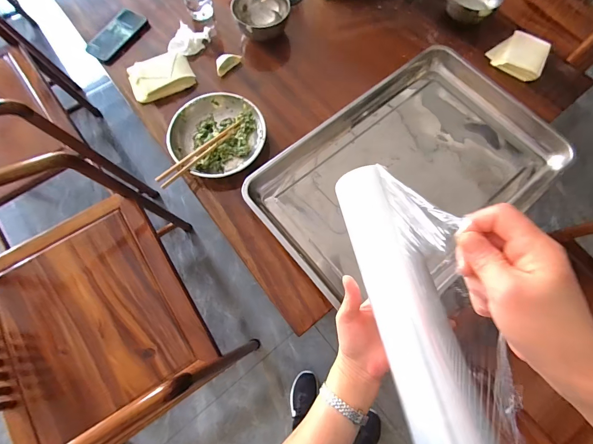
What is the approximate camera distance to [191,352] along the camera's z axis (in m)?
0.788

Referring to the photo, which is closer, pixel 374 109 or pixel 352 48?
pixel 374 109

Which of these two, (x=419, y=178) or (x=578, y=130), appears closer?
(x=419, y=178)

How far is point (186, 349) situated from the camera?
2.574 ft

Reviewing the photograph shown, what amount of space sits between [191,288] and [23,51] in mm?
950

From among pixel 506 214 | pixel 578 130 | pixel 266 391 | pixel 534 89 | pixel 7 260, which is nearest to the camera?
pixel 506 214

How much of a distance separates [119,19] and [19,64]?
486 mm

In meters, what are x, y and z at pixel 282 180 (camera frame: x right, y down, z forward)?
(-0.028, -0.083, 0.618)

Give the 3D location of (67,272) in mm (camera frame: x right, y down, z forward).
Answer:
(-604, 132, 825)

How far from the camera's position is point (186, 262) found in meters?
1.213

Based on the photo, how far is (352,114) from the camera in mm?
640

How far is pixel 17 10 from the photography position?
1454 millimetres

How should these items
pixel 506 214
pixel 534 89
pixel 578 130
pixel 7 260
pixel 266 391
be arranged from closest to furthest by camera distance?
pixel 506 214, pixel 534 89, pixel 7 260, pixel 266 391, pixel 578 130

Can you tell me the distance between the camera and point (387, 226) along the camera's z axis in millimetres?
321

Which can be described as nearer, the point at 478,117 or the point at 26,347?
the point at 478,117

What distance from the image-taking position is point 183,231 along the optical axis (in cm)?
126.8

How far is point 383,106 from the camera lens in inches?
26.41

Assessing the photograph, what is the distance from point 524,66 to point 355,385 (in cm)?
78.1

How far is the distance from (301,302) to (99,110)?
4.461 ft

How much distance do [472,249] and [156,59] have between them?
75.9 cm

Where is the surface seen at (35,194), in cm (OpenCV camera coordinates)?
(-97.7, -10.3, 117.3)

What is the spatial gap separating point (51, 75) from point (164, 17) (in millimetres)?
665

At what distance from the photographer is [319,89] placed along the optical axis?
71.2 centimetres
